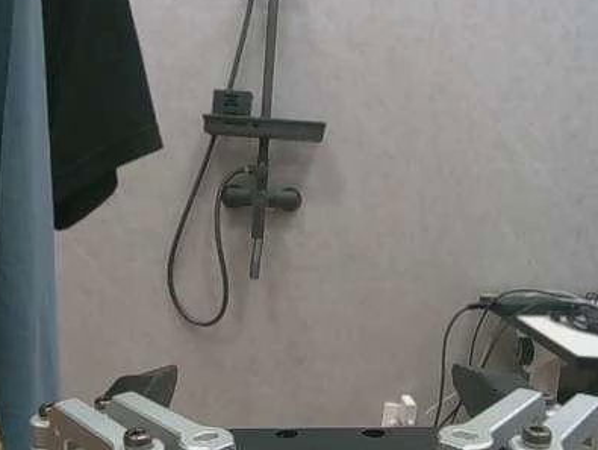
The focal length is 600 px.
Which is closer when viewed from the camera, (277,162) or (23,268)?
(23,268)

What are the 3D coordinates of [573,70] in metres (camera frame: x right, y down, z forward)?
(0.664, -0.374, 1.465)

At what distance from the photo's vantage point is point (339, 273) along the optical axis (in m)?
1.492

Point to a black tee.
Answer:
(94, 67)

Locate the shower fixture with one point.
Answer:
(255, 96)

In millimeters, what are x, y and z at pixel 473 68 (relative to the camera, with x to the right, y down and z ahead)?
(420, -376, 1458)

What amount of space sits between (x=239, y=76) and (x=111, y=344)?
29.15 inches

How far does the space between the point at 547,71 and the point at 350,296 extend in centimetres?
72.5

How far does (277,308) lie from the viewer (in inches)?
58.86

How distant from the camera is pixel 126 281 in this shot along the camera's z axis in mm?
1478

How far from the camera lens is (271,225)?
4.847 ft

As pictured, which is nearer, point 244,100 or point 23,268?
point 23,268

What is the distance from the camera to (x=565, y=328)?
3.872 ft

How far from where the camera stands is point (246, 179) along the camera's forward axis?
1426mm

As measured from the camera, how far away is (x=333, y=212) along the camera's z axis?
58.18 inches

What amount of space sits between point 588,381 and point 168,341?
0.961m

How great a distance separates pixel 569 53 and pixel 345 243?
0.708 meters

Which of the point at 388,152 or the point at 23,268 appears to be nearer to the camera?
the point at 23,268

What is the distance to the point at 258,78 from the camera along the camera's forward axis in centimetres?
143.8
